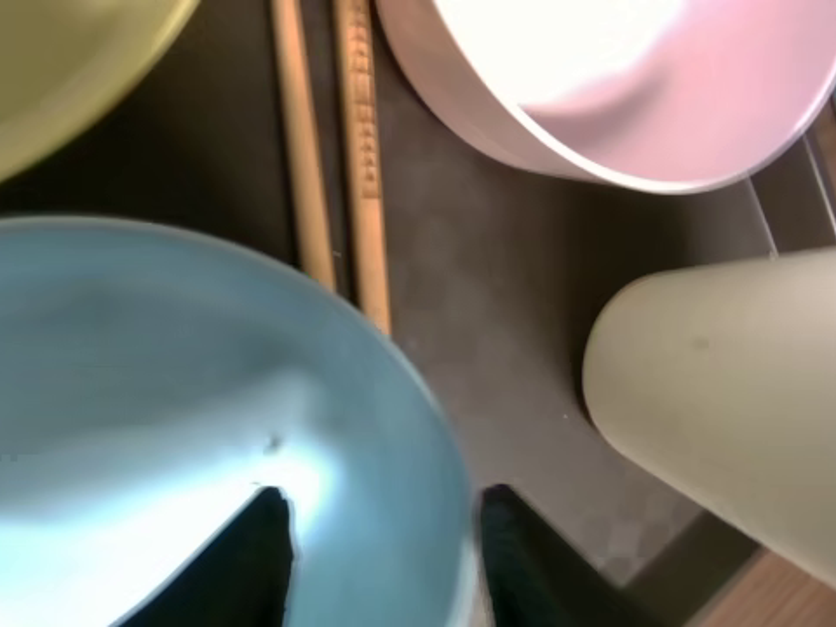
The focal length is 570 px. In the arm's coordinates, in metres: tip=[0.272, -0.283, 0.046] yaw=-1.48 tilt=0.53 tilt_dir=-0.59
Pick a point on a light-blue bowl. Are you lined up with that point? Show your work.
Light-blue bowl: at (89, 373)
Spot straight below the gripper: (323, 460)
Offset right in the image ≈ -0.047 m
Offset up in the image ≈ 0.020 m
Image right, in the arm's axes = (cos(yaw), sin(yaw)) = (cos(-1.48), sin(-1.48)) = (0.091, -0.996)
Image up, in the arm's axes = (-sin(yaw), cos(yaw)) = (0.996, 0.091)
Move = offset right × image right + offset up × image up = -0.047 × (0.091, -0.996) + 0.020 × (0.996, 0.091) = (0.016, 0.049) m
Target = tip + move = (0.272, -0.283) + (0.016, 0.049) = (0.288, -0.234) m
Distance to move = √(0.016² + 0.049²) = 0.052 m
Lined up (within 0.02 m)? 0.052 ≥ 0.02, so no
